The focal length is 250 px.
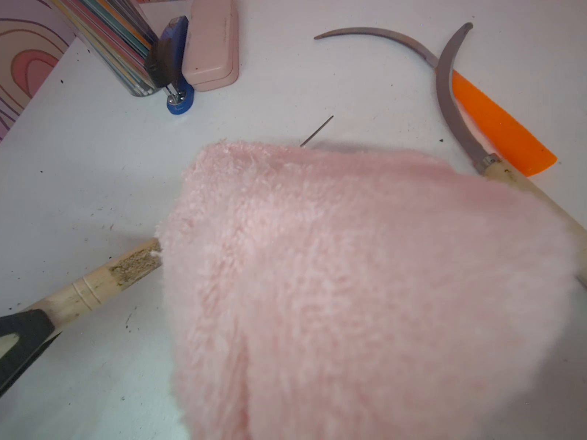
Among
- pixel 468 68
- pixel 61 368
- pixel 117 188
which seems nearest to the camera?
pixel 61 368

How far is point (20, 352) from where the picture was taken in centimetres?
14.3

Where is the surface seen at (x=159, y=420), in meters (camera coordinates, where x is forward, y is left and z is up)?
(0.212, 0.116, -0.161)

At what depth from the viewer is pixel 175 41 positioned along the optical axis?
330 millimetres

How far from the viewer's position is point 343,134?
0.28m

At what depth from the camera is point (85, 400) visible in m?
0.23

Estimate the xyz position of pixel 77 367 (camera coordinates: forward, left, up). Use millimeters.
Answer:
(244, 213, -136)

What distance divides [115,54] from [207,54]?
4.59 inches

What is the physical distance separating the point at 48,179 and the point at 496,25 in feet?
2.01

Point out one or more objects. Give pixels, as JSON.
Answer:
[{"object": "fluffy pink rag", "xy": [355, 266]}]

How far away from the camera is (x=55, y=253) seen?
30.2cm

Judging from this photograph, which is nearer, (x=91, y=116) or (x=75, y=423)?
(x=75, y=423)

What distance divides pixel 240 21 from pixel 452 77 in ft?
1.06

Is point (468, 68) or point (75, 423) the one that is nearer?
point (75, 423)

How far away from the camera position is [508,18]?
28.6 centimetres

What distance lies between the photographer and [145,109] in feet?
1.19

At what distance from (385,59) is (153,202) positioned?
32.7cm

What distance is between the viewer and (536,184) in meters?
0.21
